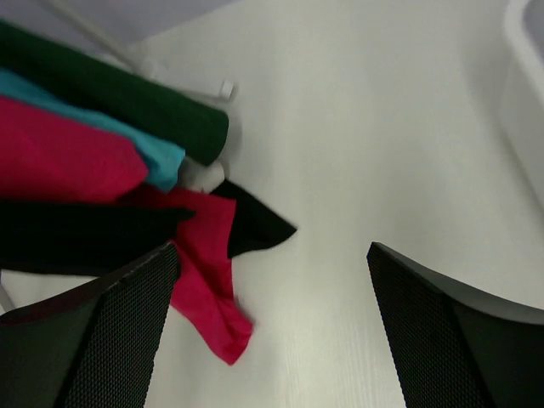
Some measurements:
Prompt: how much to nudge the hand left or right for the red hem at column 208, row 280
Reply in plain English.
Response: Compared with the fingertips, the red hem at column 208, row 280 sits off to the side by 0.087 metres left.

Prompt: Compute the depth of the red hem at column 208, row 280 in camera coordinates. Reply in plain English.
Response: The depth of the red hem at column 208, row 280 is 0.447 metres.

